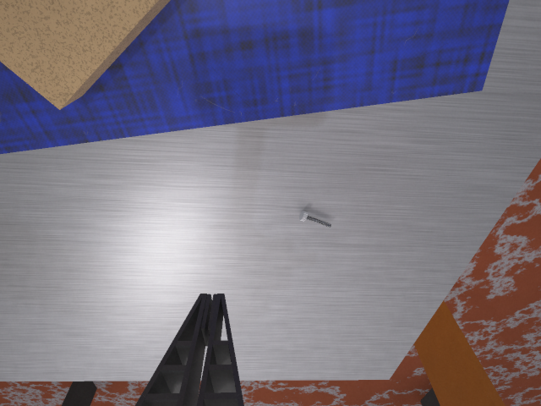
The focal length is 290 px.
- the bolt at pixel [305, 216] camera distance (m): 0.207
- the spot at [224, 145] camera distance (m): 0.180
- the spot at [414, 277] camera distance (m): 0.262
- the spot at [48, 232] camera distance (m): 0.217
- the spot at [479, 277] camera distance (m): 1.486
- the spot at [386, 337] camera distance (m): 0.321
